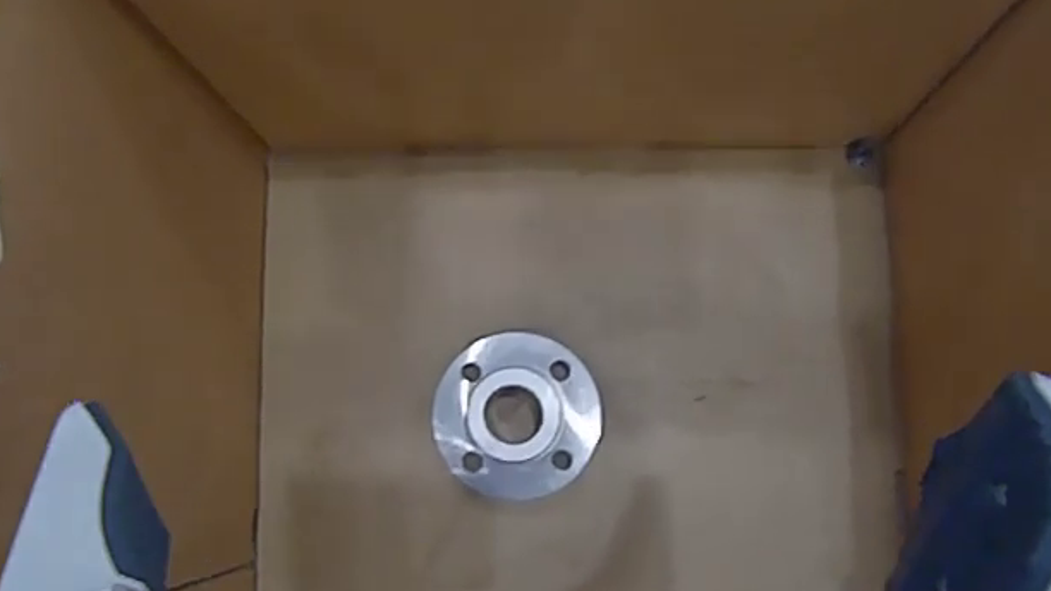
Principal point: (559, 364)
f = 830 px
Operator: Give the 3D coordinates of the round silver metal flange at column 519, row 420 relative to the camera origin, in centimeters, with the axis convention x right, y down, z forward.
Robot: (-0.1, 1.5, 27.8)
